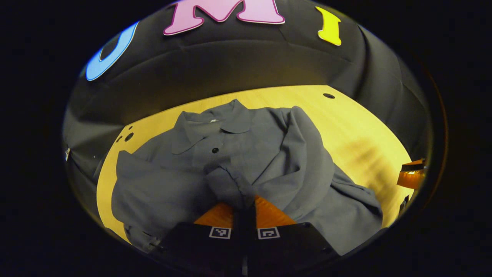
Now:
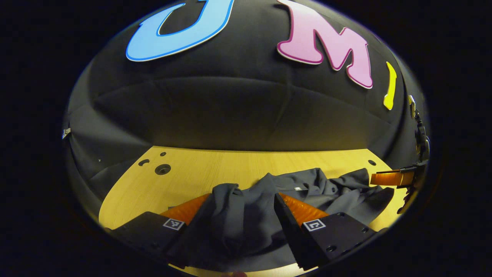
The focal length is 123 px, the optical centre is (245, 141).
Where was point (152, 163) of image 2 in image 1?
[123, 137]
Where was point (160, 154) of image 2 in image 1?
[129, 129]
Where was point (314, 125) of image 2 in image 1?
[224, 67]
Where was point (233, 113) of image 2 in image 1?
[156, 81]
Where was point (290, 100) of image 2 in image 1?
[188, 57]
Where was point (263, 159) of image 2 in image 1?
[191, 107]
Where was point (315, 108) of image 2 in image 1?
[214, 53]
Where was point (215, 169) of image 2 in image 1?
[156, 124]
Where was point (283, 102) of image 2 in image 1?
[184, 60]
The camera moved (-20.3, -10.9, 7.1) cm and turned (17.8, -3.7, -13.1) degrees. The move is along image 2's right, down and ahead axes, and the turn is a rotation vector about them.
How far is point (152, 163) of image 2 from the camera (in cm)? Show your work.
Match in image 1: (123, 137)
Lens distortion: too large to triangulate
Depth by eye ≈ 30.2 cm
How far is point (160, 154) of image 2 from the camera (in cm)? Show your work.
Match in image 1: (129, 129)
Lens distortion: too large to triangulate
Depth by eye ≈ 34.7 cm
